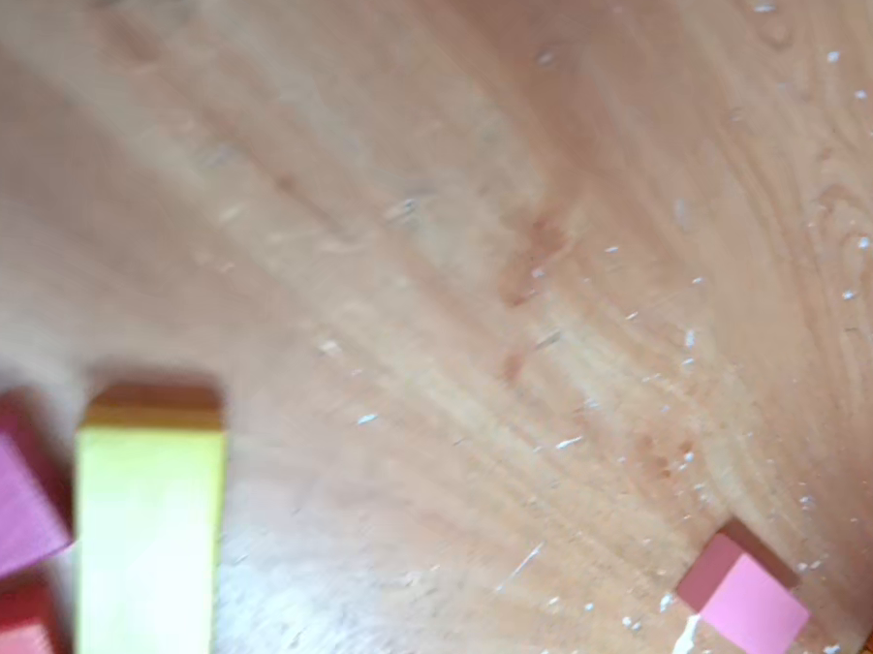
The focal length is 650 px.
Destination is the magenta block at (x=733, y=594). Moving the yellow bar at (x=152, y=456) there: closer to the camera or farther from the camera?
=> farther
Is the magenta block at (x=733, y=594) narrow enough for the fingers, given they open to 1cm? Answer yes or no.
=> no
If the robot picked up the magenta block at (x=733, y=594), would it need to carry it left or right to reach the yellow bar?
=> left
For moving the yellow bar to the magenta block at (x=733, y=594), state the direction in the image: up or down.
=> down
